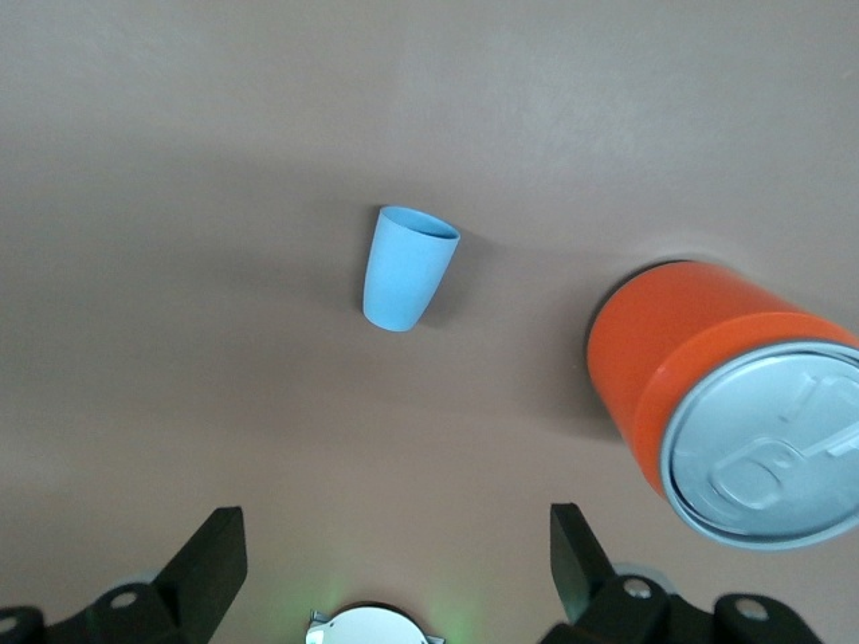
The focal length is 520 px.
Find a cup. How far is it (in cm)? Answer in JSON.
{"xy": [412, 248], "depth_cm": 45.4}
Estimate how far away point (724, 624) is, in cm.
9.5
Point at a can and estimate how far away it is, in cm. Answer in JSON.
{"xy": [726, 385], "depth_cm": 34.0}
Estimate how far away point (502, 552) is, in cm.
64.3
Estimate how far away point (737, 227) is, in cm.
49.5
